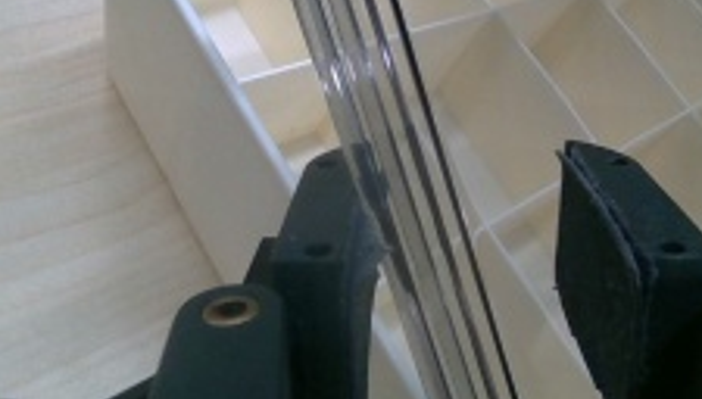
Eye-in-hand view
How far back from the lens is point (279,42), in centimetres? approximately 23.3 centimetres
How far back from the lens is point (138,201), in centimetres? approximately 20.5 centimetres
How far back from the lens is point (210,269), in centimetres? approximately 20.3 centimetres
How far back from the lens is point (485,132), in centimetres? approximately 24.2 centimetres
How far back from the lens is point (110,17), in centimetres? approximately 19.4 centimetres
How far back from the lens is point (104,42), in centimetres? approximately 22.4 centimetres
